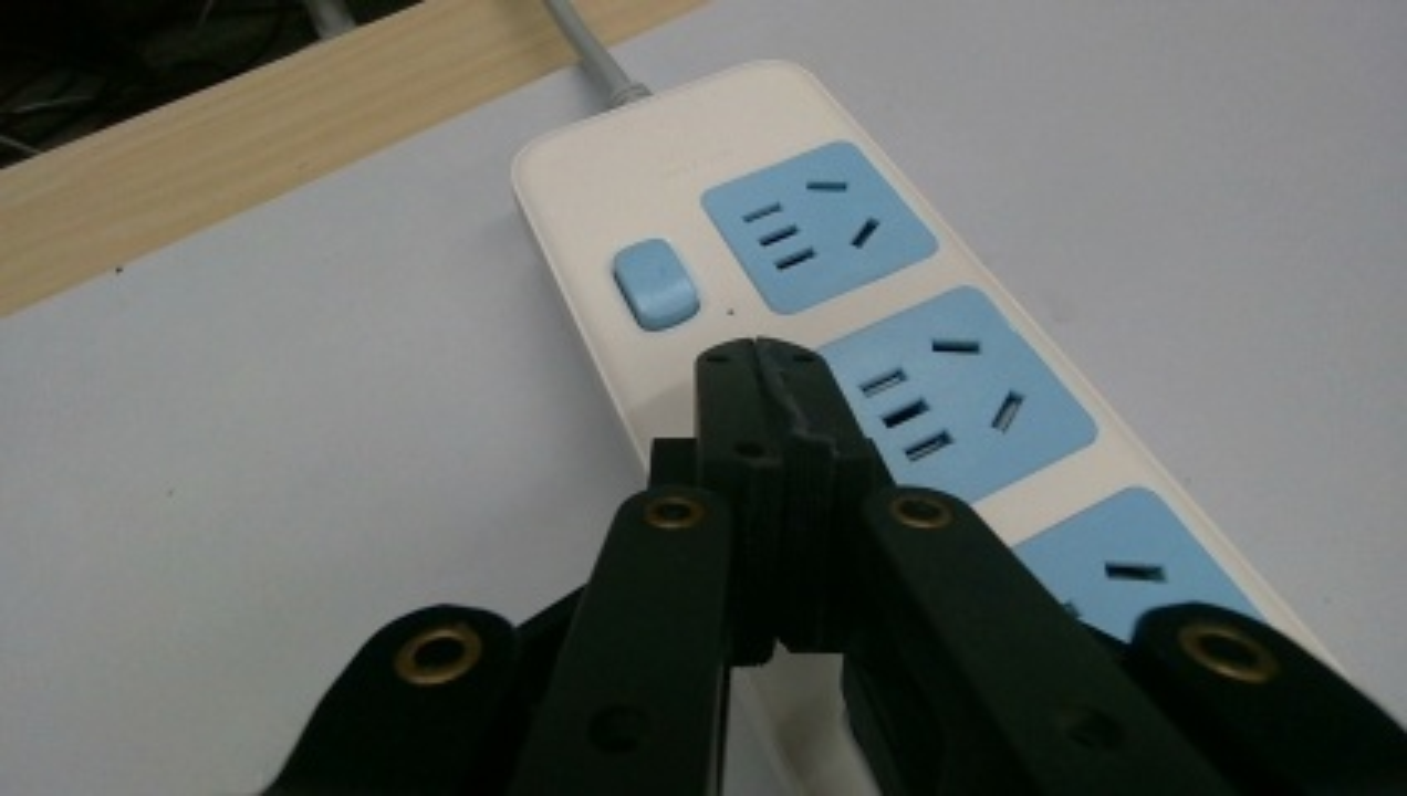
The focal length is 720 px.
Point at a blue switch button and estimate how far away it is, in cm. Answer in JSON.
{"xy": [652, 280], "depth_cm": 12.9}
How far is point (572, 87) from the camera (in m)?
0.209
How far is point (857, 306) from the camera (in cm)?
12.6
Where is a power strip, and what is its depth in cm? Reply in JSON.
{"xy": [731, 220], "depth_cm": 13.8}
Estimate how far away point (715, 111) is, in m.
0.155
